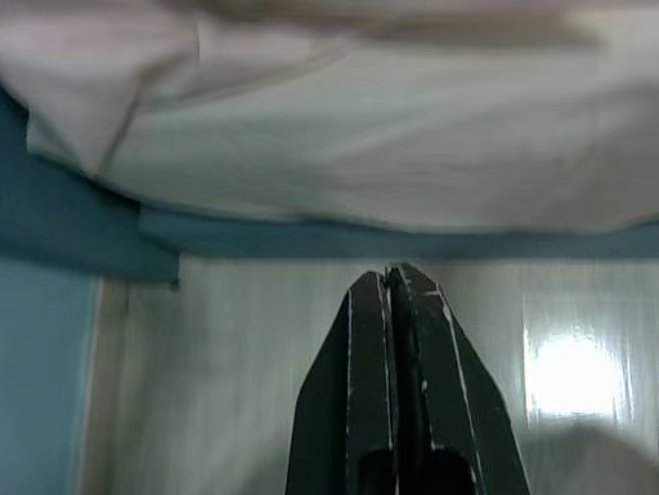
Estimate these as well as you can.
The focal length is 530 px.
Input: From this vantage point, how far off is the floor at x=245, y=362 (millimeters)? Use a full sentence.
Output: The floor at x=245, y=362 sits 743 mm from the camera.
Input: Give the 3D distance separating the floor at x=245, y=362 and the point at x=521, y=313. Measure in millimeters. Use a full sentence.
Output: Taking depth into account, the floor at x=245, y=362 and the point at x=521, y=313 are 385 mm apart.
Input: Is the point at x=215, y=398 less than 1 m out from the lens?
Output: yes
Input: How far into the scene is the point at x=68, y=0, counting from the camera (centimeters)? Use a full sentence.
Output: From where the picture was taken, the point at x=68, y=0 is about 28.9 cm away.
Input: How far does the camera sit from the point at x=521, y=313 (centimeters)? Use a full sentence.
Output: The point at x=521, y=313 lies at roughly 66.4 cm from the camera.
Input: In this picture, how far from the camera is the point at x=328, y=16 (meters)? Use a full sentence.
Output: The point at x=328, y=16 is at a depth of 0.304 m.
